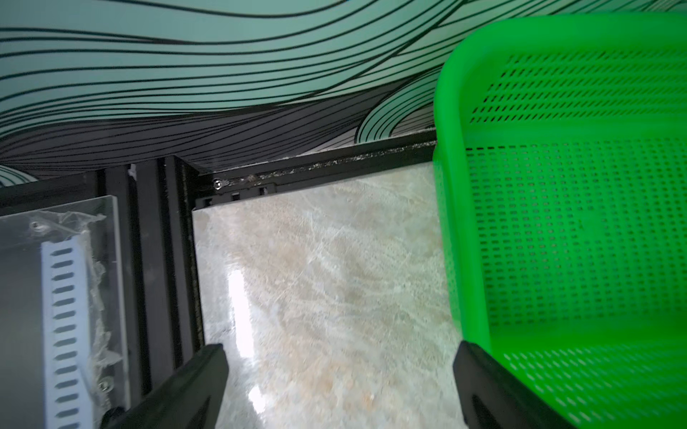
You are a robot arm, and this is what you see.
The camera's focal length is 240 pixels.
wrist-cam vertical offset from the gripper axis to the green perforated basket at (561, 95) (cm; count up as positive) = 8.2
side shift to align with the green perforated basket (cm; use signs: + is right) = 20.0
gripper advance to level with the green perforated basket (cm) = 17.7
